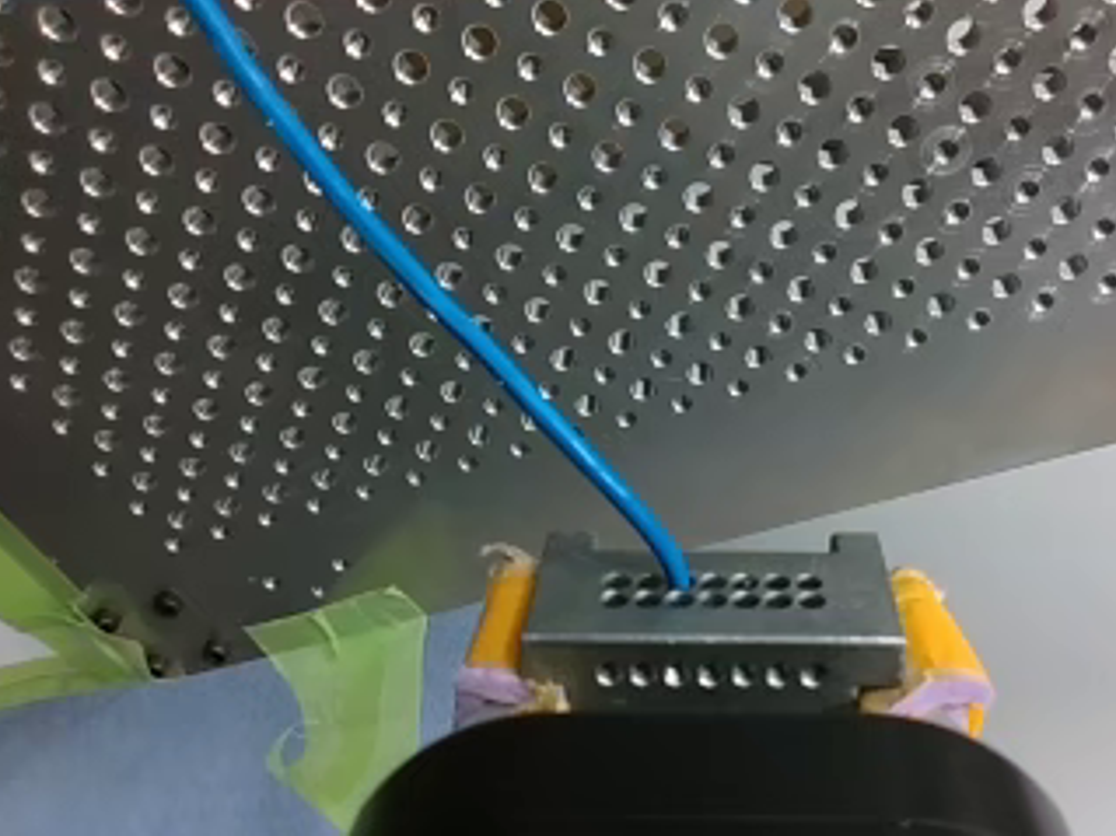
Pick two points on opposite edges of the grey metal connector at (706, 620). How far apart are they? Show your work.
Real size ≈ 4.1 cm
Edge pixels: (526, 620), (900, 620)
Size in pixels = 900 − 526 = 374 px
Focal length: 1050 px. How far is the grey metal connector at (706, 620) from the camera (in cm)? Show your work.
Depth = focal length × real size ÷ size in pixels = 1050 × 4.1 ÷ 374 = 11.5 cm
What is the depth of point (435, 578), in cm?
40.9
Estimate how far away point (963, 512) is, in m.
0.395
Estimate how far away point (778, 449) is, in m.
0.369
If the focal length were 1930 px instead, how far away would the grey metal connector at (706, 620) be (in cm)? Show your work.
Depth = focal length × real size ÷ size in pixels = 1930 × 4.1 ÷ 374 = 21.2 cm
